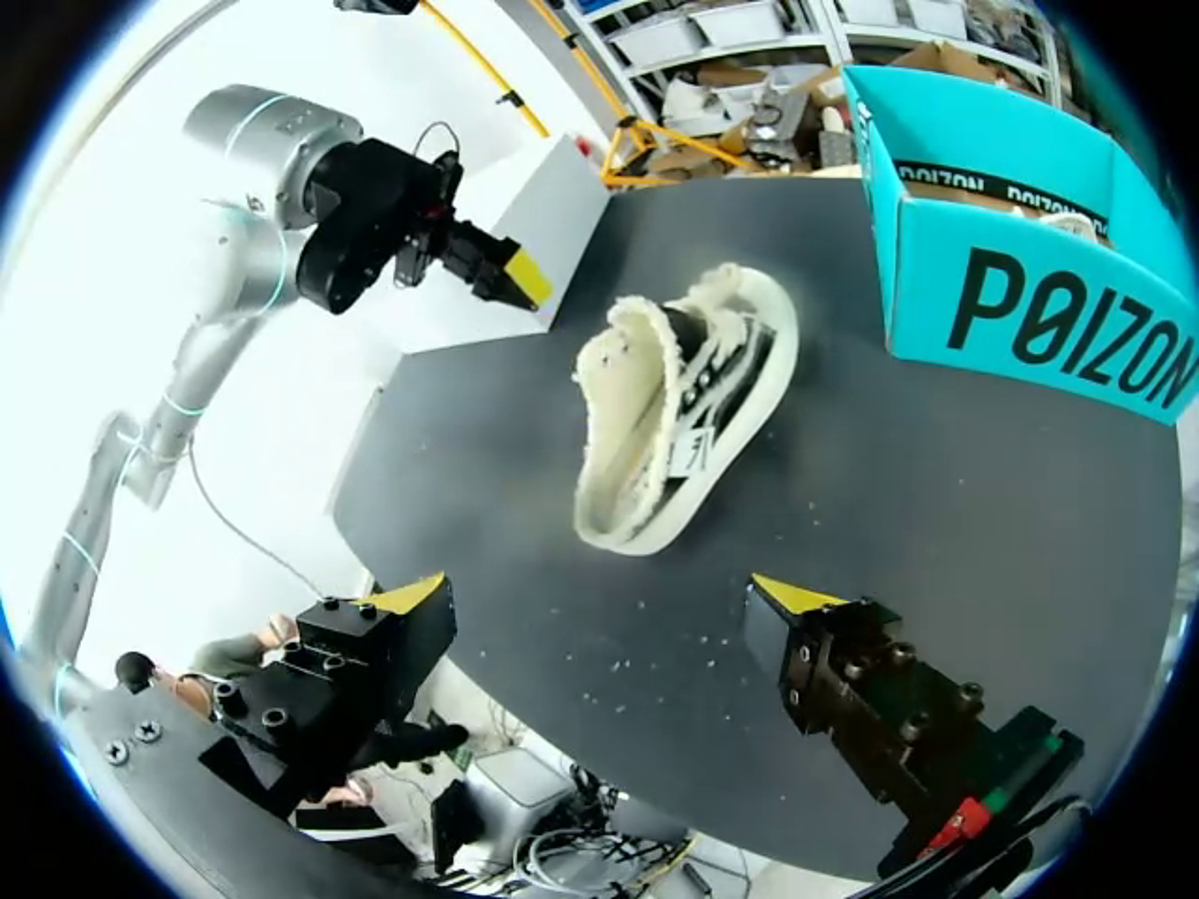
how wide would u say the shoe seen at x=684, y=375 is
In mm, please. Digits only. 137
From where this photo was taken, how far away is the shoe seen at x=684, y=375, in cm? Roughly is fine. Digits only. 24
